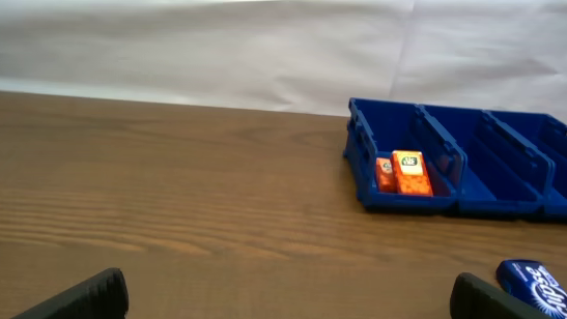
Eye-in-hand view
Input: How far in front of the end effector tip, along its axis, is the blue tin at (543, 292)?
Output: 14.6cm
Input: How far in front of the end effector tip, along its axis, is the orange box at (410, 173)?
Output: 28.2cm
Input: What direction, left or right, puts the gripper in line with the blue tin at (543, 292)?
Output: right
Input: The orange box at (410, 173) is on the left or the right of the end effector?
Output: right
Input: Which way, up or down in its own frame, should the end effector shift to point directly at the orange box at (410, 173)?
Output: down
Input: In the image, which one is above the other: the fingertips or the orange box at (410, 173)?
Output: the orange box at (410, 173)
